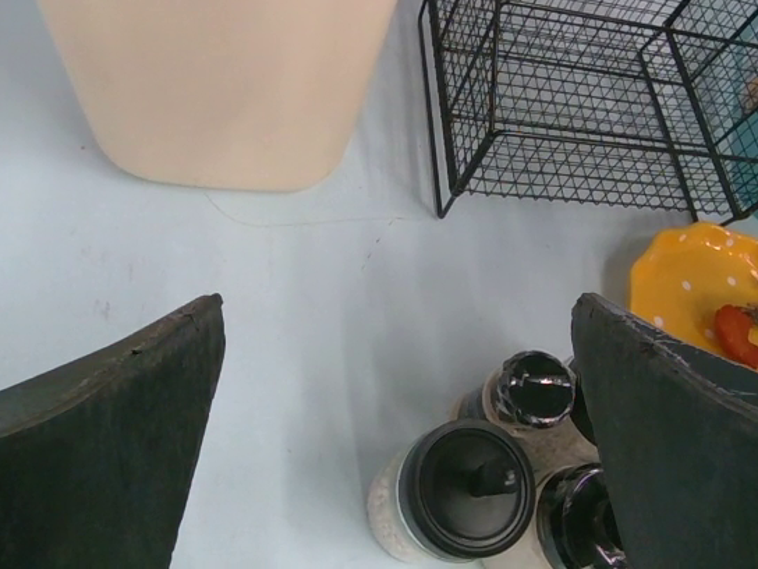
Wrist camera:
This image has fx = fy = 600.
Query: To extend this photo's scene beyond the gripper, continuing away from the bottle near (573, 537), should I add canvas on the right or left edge?
Result: Left.
Query: Does the bottle near (573, 537) come before or after the image centre in a right-to-left scan?
Result: Before.
